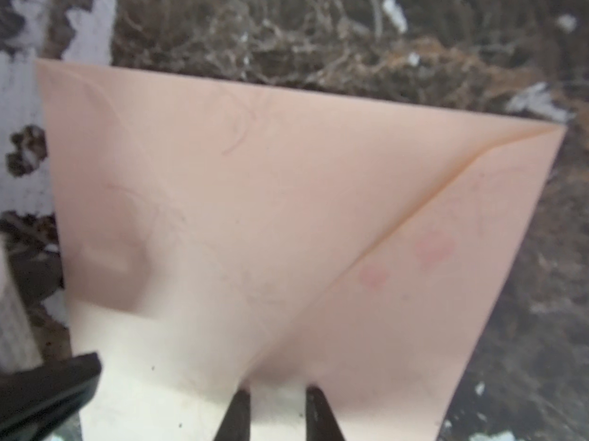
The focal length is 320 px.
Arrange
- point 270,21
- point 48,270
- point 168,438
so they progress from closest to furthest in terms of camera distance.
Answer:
point 270,21
point 48,270
point 168,438

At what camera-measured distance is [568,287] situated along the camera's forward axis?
0.284 feet

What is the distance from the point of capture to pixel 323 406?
0.277ft

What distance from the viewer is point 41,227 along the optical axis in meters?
0.08

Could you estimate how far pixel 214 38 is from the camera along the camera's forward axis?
0.06 m

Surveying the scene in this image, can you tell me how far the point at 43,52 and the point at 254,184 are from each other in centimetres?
5.3

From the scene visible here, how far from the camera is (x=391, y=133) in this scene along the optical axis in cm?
7.1

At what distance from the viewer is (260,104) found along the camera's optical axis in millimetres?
68

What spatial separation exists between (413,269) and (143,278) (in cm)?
7.0

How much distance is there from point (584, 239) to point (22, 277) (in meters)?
0.14

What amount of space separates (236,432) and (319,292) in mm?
35

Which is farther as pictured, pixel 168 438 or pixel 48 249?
pixel 168 438

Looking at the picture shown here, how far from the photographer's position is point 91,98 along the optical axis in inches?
2.64

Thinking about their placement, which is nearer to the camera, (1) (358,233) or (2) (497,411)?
(1) (358,233)

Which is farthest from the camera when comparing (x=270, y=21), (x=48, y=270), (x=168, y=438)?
(x=168, y=438)

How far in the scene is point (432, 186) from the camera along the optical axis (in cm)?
7.5

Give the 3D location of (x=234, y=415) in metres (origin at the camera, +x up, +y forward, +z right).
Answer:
(-0.044, 0.080, -0.015)

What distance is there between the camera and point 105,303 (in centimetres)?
8.7

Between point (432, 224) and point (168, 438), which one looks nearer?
point (432, 224)

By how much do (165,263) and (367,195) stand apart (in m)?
0.05

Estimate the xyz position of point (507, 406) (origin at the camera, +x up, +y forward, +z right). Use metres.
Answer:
(-0.051, 0.102, 0.063)

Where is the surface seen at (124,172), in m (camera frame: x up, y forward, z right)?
(0.011, 0.073, -0.040)
